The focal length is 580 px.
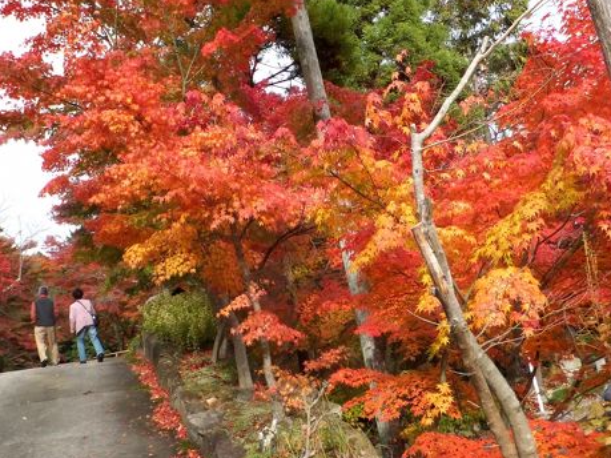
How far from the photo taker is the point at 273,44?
12.4 m

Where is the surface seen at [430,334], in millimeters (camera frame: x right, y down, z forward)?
(1607, 1350, 7442)

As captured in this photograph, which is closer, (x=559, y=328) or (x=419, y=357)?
(x=559, y=328)

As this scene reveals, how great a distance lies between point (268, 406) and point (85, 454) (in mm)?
2498

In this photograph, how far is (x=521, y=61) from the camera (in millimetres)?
16589

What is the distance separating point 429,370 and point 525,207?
2.73 meters

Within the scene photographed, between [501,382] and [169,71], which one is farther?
[169,71]

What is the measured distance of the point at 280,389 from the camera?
723 centimetres

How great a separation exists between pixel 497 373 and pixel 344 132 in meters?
2.32

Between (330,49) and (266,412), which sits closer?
(266,412)

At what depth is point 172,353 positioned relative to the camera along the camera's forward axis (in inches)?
461

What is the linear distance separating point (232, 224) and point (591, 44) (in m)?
4.95

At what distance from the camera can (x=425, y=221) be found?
4.03 m

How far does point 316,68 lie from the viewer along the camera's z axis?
9.06 meters

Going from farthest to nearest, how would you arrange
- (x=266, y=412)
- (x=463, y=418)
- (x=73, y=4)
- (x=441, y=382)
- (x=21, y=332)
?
1. (x=21, y=332)
2. (x=463, y=418)
3. (x=73, y=4)
4. (x=266, y=412)
5. (x=441, y=382)

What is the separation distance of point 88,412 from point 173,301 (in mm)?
3100

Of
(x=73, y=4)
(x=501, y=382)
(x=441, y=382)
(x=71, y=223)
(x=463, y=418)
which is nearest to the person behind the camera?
(x=501, y=382)

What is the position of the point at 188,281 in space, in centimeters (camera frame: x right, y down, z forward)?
(-246, 109, 1233)

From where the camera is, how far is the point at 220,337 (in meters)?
10.7

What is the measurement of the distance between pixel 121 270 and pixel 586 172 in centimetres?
1231

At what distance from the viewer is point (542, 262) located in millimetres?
5982

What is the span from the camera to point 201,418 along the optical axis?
7659 mm

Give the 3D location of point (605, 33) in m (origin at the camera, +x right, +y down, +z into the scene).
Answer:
(2.70, -1.75, 5.00)
